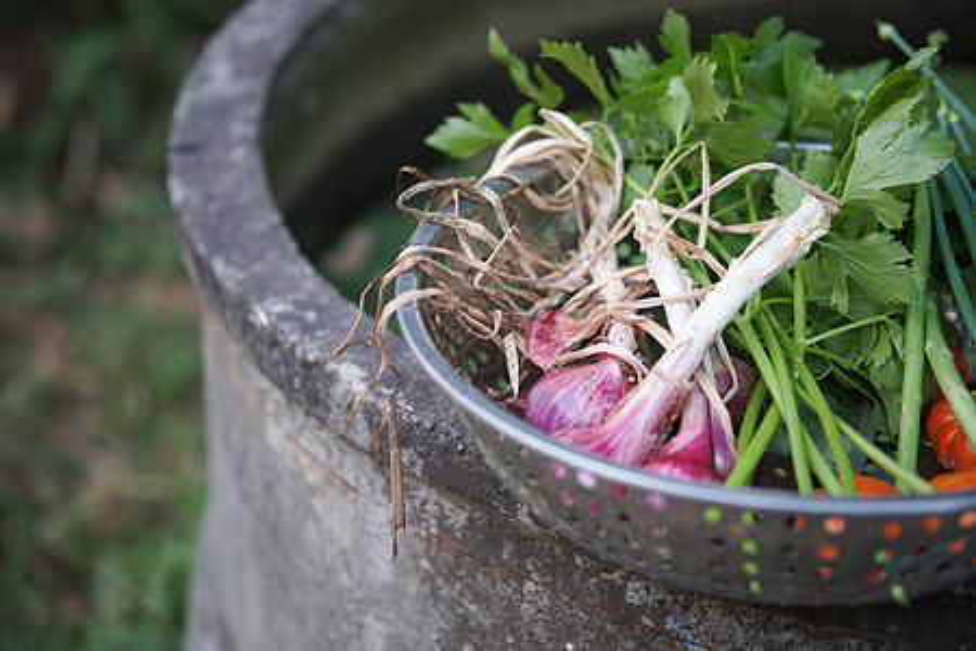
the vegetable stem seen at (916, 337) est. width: 0.3 inches
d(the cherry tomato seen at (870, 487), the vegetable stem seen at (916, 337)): 2.6 inches
